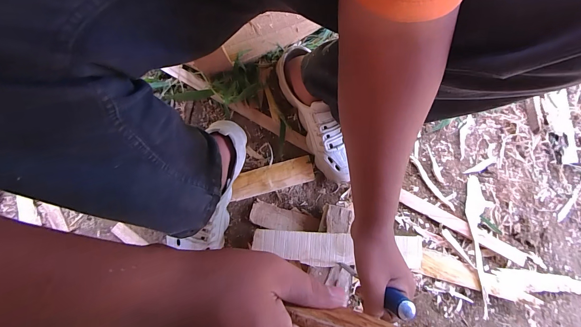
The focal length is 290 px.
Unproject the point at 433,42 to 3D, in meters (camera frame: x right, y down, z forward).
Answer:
(0.114, -0.097, 0.231)

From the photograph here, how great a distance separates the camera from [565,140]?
648 millimetres

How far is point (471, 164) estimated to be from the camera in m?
0.63

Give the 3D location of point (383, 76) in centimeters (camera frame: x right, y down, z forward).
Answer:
(8.1, -7.6, 25.3)

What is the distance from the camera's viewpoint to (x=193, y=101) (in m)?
0.62

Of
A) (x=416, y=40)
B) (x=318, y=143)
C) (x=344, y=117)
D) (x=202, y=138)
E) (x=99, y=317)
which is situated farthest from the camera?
(x=318, y=143)

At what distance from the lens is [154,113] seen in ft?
0.97

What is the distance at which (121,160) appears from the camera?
285 millimetres

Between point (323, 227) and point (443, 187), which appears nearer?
point (323, 227)

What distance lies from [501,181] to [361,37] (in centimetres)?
57.4

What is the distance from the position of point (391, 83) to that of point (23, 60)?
0.26 meters

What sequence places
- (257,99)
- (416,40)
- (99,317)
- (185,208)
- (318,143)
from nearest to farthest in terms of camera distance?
(99,317)
(416,40)
(185,208)
(318,143)
(257,99)

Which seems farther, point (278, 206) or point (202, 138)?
point (278, 206)

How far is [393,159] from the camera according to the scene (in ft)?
0.98

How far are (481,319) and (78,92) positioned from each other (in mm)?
757

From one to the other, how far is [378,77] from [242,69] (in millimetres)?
404

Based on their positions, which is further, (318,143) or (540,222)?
(540,222)

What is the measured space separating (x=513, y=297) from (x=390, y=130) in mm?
552

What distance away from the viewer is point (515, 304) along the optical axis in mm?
595

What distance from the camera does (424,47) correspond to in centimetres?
23.1

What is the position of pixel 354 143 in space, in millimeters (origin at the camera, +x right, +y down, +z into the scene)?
(70, -22, 319)

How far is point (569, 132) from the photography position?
2.124 feet

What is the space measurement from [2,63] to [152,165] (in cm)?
17.7
